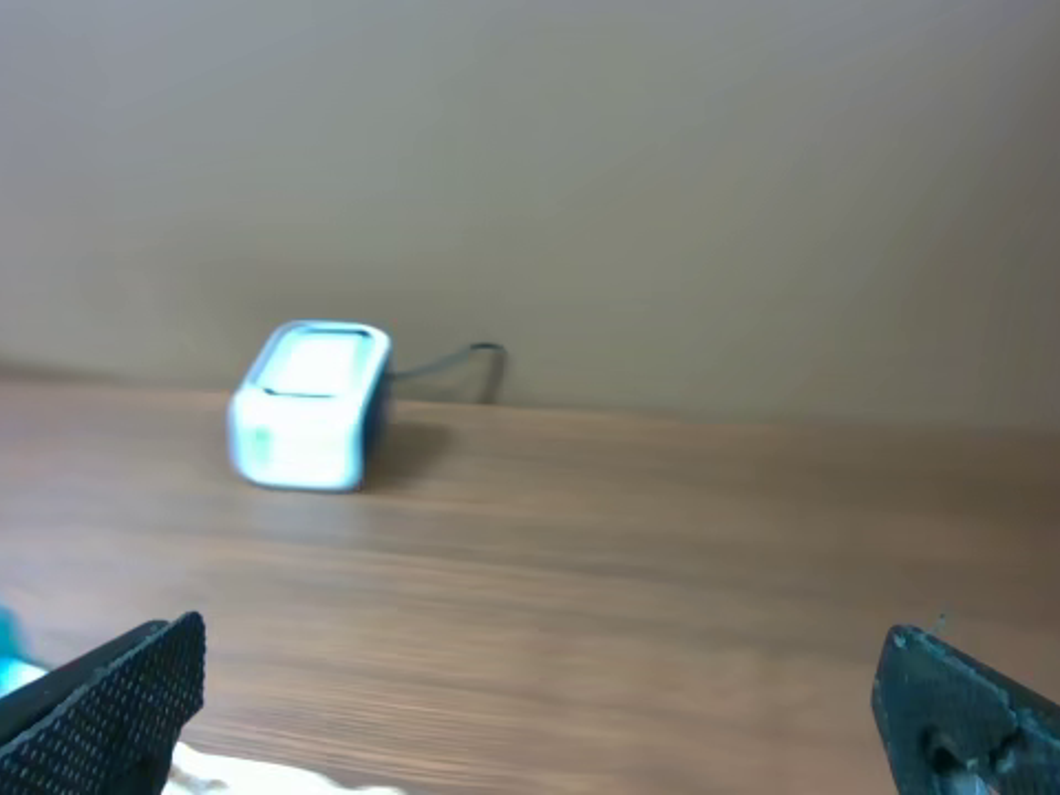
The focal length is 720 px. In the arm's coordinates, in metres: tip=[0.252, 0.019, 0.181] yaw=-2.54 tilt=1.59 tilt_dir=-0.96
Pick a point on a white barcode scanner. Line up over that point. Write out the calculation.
White barcode scanner: pixel (310, 398)
Spot straight below the gripper: below the picture
Offset right in the picture ≈ -0.154 m
Offset up in the picture ≈ 0.394 m
Picture right, in the arm's axes = (cos(yaw), sin(yaw)) = (cos(-2.54), sin(-2.54)) = (-0.824, -0.566)
Picture up, in the arm's axes = (-sin(yaw), cos(yaw)) = (0.566, -0.824)
Move = offset right × picture right + offset up × picture up = -0.154 × (-0.824, -0.566) + 0.394 × (0.566, -0.824) = (0.350, -0.237) m
Goal = tip + move = (0.252, 0.019) + (0.350, -0.237) = (0.602, -0.218) m
Distance to move = √(0.350² + (-0.237)²) = 0.423 m
Lined up before the move (within 0.02 m)? 0.423 ≥ 0.02, so no
